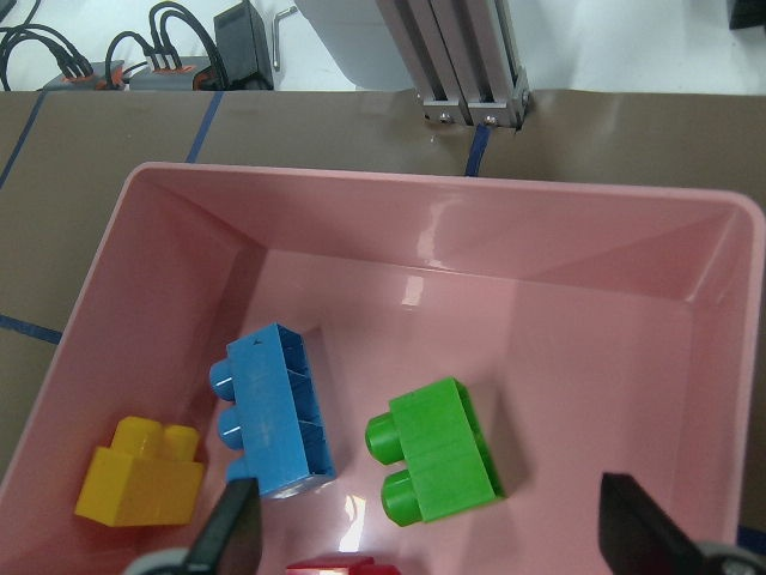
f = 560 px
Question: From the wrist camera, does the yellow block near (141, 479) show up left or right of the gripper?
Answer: left

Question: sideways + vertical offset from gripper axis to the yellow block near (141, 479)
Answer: 5.9 in left, then 2.6 in down

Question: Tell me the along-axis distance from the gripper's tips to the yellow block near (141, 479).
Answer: 5.8 in

